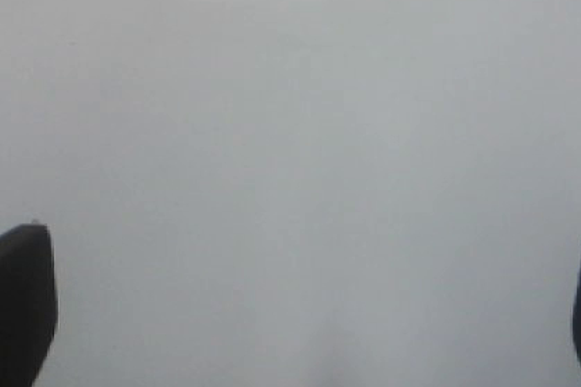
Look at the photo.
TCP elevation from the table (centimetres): 20.7
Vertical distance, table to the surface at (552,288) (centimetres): 0.0
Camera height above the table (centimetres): 32.4
